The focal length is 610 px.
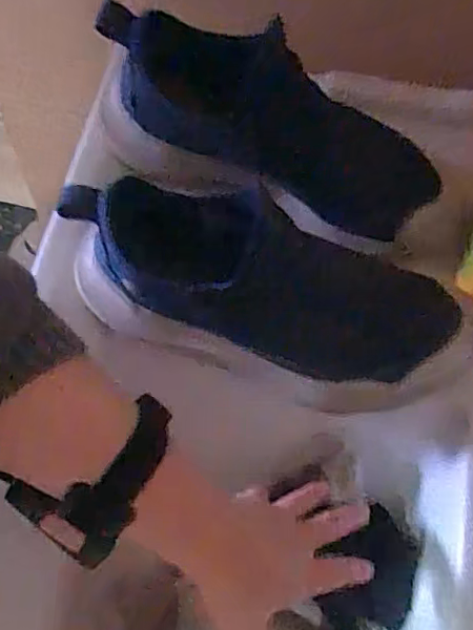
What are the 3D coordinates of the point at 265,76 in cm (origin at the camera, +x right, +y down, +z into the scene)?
(1.9, -17.5, 45.4)

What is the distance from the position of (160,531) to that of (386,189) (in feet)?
1.031

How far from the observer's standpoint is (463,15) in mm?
554

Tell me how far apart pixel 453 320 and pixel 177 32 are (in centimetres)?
27.5

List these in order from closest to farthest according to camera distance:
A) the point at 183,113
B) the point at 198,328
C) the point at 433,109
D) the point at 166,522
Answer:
the point at 166,522, the point at 198,328, the point at 183,113, the point at 433,109

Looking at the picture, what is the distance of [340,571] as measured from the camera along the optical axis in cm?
39.7

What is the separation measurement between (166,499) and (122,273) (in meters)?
0.150

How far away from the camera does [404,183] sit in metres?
0.496

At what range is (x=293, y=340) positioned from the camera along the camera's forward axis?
0.428 meters

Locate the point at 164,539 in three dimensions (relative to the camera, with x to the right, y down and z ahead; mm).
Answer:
(-42, 128, 340)

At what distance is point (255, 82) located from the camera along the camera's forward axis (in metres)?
0.457

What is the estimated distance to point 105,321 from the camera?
17.41 inches

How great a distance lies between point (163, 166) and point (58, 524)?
29.2cm

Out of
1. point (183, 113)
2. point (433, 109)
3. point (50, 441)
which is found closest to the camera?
point (50, 441)

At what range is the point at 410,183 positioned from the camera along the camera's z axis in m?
0.496

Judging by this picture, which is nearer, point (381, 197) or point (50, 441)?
point (50, 441)

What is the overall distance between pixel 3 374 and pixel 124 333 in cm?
17.8

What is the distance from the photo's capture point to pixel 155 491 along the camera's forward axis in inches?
13.73

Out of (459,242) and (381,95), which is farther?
(381,95)

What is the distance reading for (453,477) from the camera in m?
0.473

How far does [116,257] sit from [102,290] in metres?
0.040

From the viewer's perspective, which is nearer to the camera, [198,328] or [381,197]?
[198,328]

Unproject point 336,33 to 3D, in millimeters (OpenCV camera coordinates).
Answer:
(93, -269, 600)
